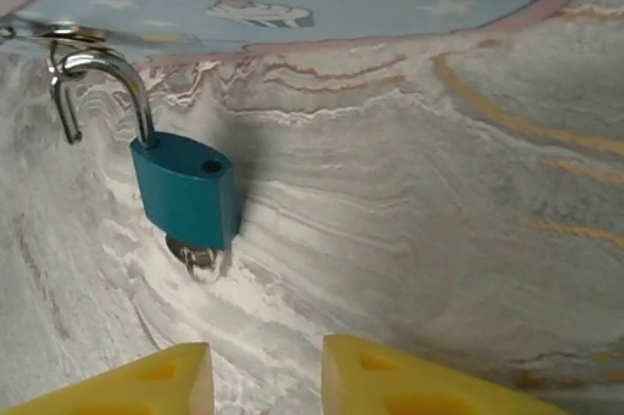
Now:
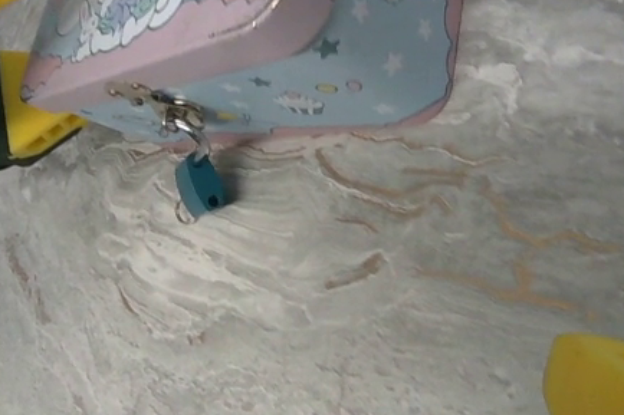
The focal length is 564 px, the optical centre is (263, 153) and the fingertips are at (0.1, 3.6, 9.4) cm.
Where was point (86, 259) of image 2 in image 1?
[92, 256]
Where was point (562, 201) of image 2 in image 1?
out of view
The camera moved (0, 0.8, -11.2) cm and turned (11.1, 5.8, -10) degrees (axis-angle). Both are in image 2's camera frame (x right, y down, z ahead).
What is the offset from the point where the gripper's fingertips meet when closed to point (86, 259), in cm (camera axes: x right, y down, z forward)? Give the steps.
Match in image 1: (92, 256)
Lens distortion: small
Without the rotation = (92, 256) rotated by (-11.1, -5.8, 10) degrees = (-10, 340)
Disparity in x = -10 - 86 = -96 px
Pixels from centre = -10 - 263 = -273 px
Depth = (focal length · move right - pixels from centre · move ahead) / disparity = (564 · 0 - (-273) · (-11.2)) / (-96) = (0 - 3057.6) / (-96) = -3057.6 / (-96) = 31.8 cm
Right of the camera = (x - centre x) · depth / focal length = (86 - 263) · 31.8 / 564 = -10.0 cm
Down from the camera = (y - centre y) · depth / focal length = (259 - 153) · 31.8 / 564 = 6.0 cm
Offset = (right, down, depth) - fingertips = (-10.0, 6.0, 31.8) - (0.1, 3.6, 9.4) = (-10.1, 2.4, 22.4) cm
If I closed now, would that point be between the fingertips? no
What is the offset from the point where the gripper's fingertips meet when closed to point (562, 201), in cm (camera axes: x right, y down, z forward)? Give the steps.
Match in image 1: out of view, so can't triangulate
Depth ≈ 13.9 cm
Right of the camera = (x - centre x) · depth / focal length = (562 - 263) · 13.9 / 564 = 7.4 cm
Down from the camera = (y - centre y) · depth / focal length = (201 - 153) · 13.9 / 564 = 1.2 cm
Offset = (right, down, depth) - fingertips = (7.4, 1.2, 13.9) - (0.1, 3.6, 9.4) = (7.3, -2.4, 4.5) cm
If I closed now, would that point be between the fingertips? no
